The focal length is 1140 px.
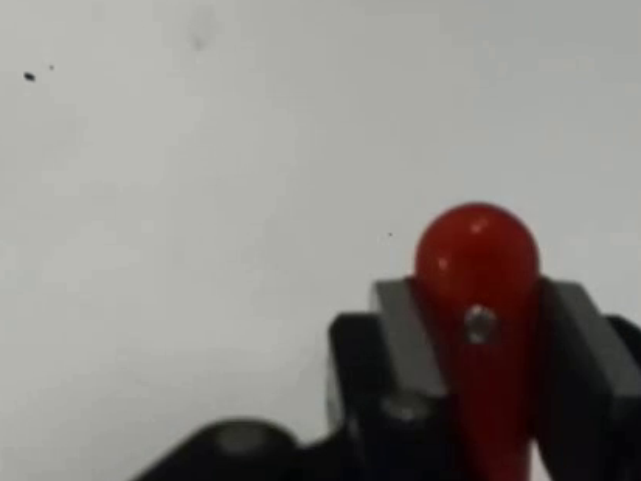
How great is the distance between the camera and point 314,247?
1.130 ft

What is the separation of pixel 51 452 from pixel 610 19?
22.1 centimetres

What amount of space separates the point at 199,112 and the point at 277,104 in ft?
0.080

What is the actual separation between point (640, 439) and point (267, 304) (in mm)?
215

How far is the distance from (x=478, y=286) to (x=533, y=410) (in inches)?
0.80

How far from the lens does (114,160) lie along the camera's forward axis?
349mm

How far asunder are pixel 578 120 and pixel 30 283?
0.579 feet

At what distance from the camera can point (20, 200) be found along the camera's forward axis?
0.344m

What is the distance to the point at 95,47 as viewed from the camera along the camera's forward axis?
1.181 ft

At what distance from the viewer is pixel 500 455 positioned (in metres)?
0.164

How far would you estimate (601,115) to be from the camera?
36.2 centimetres

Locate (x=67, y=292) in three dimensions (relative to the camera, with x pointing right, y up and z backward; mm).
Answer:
(-76, -15, -336)

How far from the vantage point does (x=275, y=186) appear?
349 millimetres

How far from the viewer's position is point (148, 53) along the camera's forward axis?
0.360 metres

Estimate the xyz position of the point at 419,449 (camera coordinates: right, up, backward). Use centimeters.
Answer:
(1.0, -2.2, -12.2)

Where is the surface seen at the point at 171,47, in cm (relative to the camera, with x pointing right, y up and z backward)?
(-4.8, 6.2, -36.1)

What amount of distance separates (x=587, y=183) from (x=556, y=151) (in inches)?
0.55

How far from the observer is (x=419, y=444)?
122 millimetres
